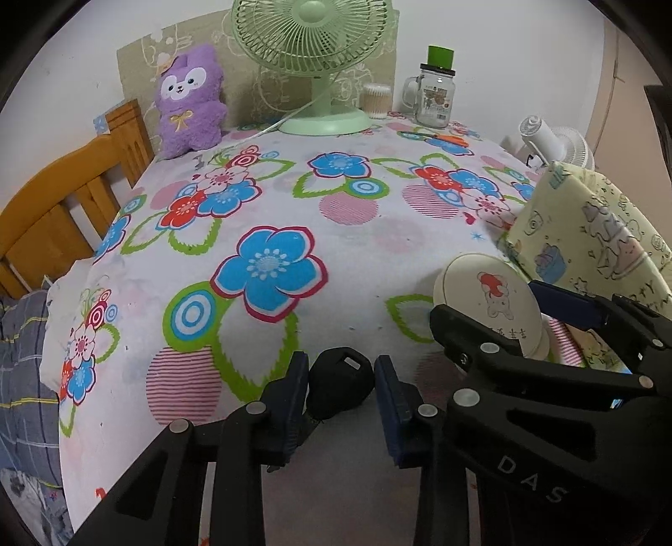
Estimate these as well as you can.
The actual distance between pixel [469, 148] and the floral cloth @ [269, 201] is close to 0.367 m.
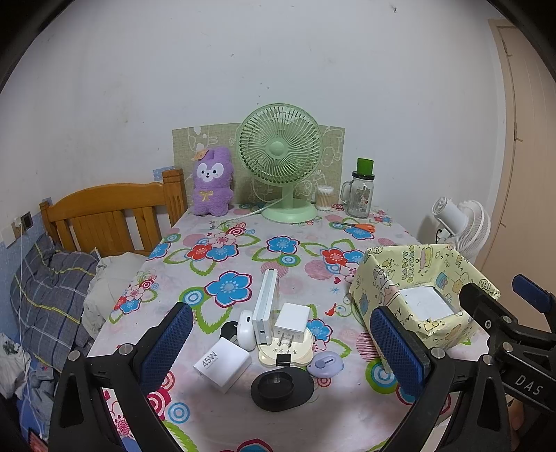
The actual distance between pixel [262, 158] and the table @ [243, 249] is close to 0.222 m.
